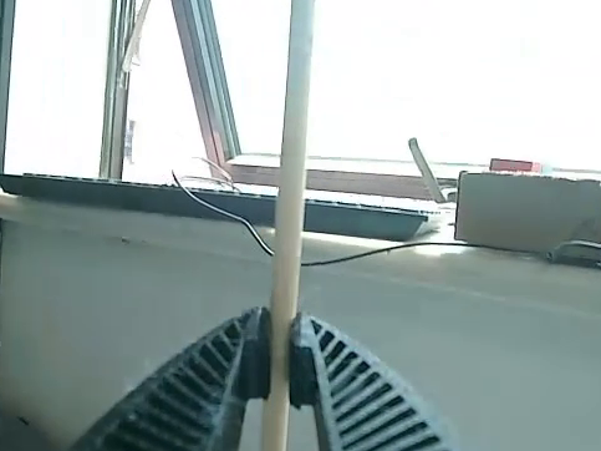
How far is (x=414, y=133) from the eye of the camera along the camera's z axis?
81.4cm

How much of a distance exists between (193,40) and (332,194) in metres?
0.320

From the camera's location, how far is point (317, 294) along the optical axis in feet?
1.507

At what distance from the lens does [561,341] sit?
14.48 inches

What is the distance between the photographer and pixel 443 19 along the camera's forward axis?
73.4cm

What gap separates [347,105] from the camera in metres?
0.851

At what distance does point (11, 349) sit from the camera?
663mm

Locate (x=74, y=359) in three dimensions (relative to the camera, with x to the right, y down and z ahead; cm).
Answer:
(-24.2, 14.3, 61.0)

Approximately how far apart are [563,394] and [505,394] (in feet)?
0.121

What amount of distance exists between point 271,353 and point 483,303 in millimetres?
300

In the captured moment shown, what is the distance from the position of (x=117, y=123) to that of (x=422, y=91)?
426mm

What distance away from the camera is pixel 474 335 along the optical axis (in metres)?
0.397

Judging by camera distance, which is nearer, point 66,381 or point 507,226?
point 507,226

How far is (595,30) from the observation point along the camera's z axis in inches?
25.85

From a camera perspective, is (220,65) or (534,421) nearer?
(534,421)

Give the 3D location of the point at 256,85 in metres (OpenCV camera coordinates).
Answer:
(-0.071, -0.228, 0.914)

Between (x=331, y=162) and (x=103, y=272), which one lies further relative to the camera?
(x=331, y=162)
